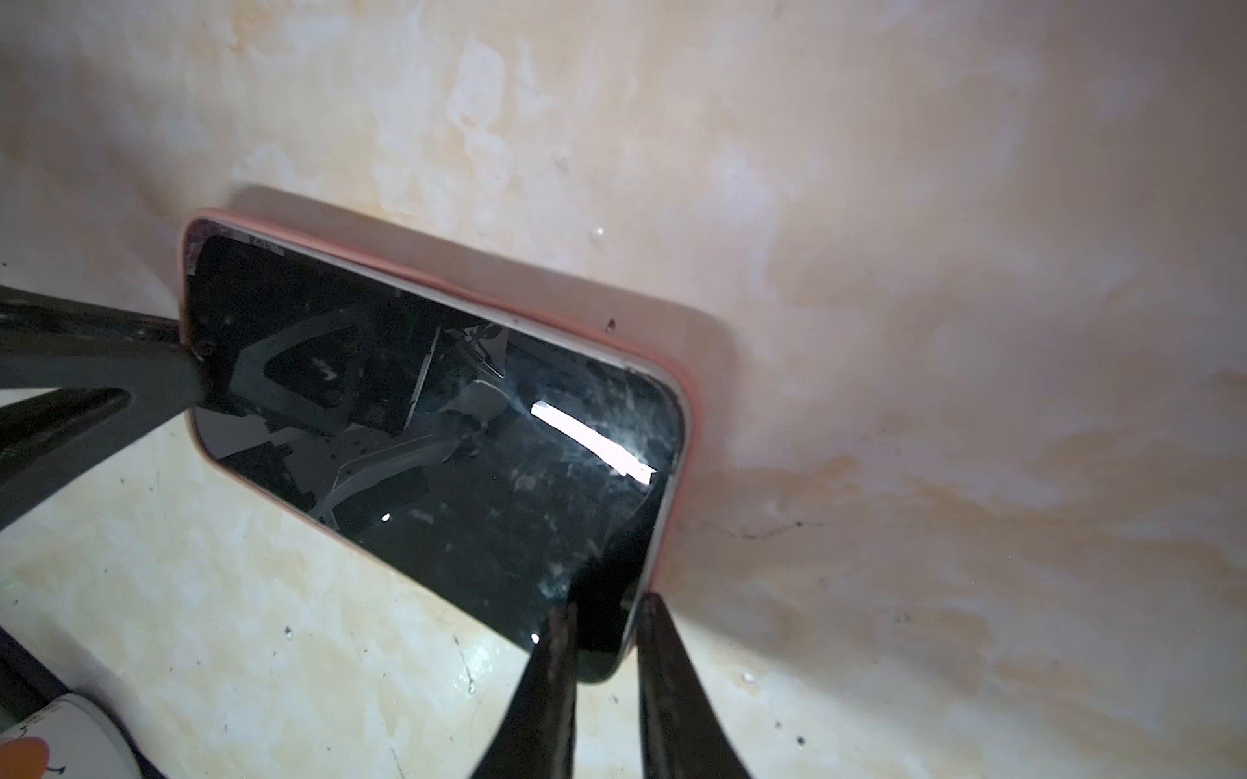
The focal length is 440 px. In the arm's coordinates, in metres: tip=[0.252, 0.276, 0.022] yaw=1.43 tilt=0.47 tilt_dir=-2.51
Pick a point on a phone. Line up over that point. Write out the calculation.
Phone: pixel (439, 417)
Where the gripper would land: (609, 599)
Offset right in the image ≈ -0.043 m
Offset up in the image ≈ 0.038 m
Image right, in the arm's axes = (cos(yaw), sin(yaw)) = (cos(1.43), sin(1.43)) = (0.140, 0.990)
Image up, in the arm's axes = (-sin(yaw), cos(yaw)) = (-0.990, 0.140)
Move = offset right × image right + offset up × image up = -0.043 × (0.140, 0.990) + 0.038 × (-0.990, 0.140) = (-0.044, -0.037) m
New position = tip + move = (0.252, 0.276) + (-0.044, -0.037) = (0.208, 0.239) m
Distance to move = √((-0.044)² + (-0.037)²) = 0.057 m
Lined up before moving (within 0.02 m)? 0.057 ≥ 0.02, so no
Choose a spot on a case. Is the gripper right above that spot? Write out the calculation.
Case: pixel (688, 404)
Where the gripper would land: (609, 599)
Offset right in the image ≈ 0.016 m
Offset up in the image ≈ 0.043 m
Image right, in the arm's axes = (cos(yaw), sin(yaw)) = (cos(1.43), sin(1.43)) = (0.140, 0.990)
Image up, in the arm's axes = (-sin(yaw), cos(yaw)) = (-0.990, 0.140)
Move = offset right × image right + offset up × image up = 0.016 × (0.140, 0.990) + 0.043 × (-0.990, 0.140) = (-0.040, 0.022) m
New position = tip + move = (0.252, 0.276) + (-0.040, 0.022) = (0.212, 0.298) m
Distance to move = √((-0.040)² + 0.022²) = 0.046 m
Lined up (within 0.02 m)? 0.046 ≥ 0.02, so no
